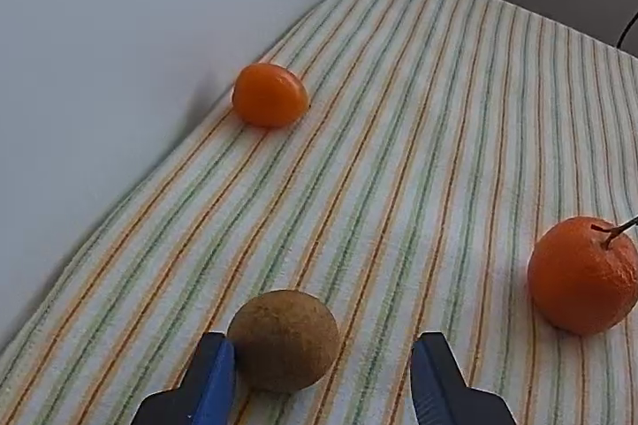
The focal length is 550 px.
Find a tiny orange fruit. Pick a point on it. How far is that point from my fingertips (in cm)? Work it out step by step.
Where the fingertips would meet: at (321, 349), depth ~ 13.1 cm
Tiny orange fruit: at (268, 96), depth ~ 19.6 cm
Forward = object depth - fingertip depth = 19.6 - 13.1 = 6.5 cm
Right of the fingertips ~ -2.0 cm
Down from the fingertips ~ -7.5 cm
Total distance = sqrt(forward**2 + right**2 + down**2) = sqrt(6.5**2 + (-2.0)**2 + (-7.5)**2) = 10.1 cm
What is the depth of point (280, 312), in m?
0.13
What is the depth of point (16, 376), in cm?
12.2
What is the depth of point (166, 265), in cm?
15.3
